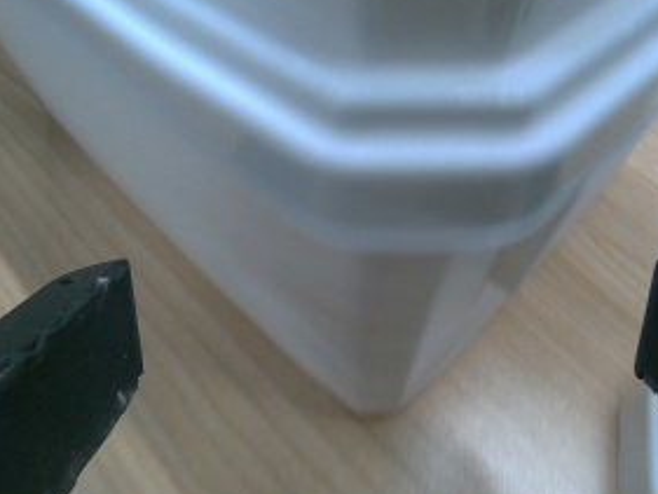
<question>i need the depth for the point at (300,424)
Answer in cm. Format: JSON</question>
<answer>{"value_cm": 15.8}</answer>
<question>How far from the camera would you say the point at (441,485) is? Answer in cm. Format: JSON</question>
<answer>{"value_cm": 14.7}</answer>
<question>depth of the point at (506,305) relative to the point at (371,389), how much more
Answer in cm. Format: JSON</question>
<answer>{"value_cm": 3.3}</answer>
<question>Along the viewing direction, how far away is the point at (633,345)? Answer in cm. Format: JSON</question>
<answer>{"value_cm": 16.7}</answer>
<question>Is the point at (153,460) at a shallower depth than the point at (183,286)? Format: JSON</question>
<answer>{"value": true}</answer>
